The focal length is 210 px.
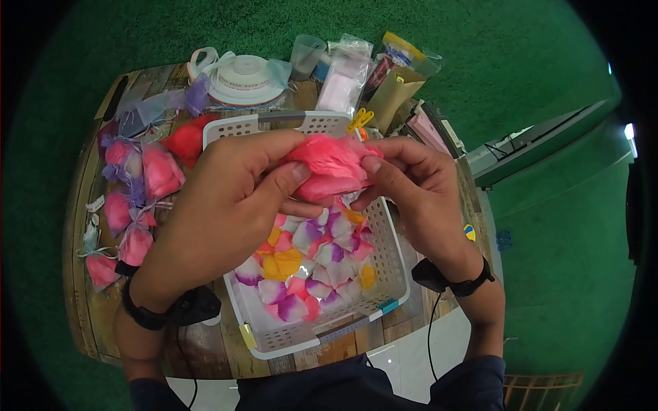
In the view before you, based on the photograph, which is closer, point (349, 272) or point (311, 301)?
point (311, 301)

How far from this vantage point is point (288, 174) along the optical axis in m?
0.142

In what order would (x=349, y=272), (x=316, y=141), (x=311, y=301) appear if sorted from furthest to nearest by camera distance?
1. (x=349, y=272)
2. (x=311, y=301)
3. (x=316, y=141)

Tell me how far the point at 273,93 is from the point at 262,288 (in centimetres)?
40.5

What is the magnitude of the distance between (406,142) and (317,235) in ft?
0.733

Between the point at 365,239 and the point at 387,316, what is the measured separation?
162 millimetres

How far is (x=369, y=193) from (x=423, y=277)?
14.6cm

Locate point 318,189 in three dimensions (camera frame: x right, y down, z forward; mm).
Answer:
(-2, -15, 152)

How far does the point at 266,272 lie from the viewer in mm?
299

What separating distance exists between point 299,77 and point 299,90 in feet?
0.144

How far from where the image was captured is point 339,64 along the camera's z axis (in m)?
0.420

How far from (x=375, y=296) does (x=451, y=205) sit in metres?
0.234

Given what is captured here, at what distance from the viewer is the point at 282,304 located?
0.301 m

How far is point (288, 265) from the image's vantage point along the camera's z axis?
32.3cm

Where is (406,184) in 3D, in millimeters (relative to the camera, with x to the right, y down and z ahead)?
(64, -21, 150)

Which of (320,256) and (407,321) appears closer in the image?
(320,256)

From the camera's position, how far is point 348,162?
5.80 inches

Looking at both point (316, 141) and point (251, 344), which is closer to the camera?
point (316, 141)

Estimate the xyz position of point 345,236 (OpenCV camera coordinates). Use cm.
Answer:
(4.1, 4.4, 36.2)

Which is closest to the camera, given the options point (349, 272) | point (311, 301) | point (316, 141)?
point (316, 141)

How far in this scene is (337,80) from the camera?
1.449ft

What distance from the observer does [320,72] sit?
463 millimetres

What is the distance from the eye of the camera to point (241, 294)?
286 millimetres
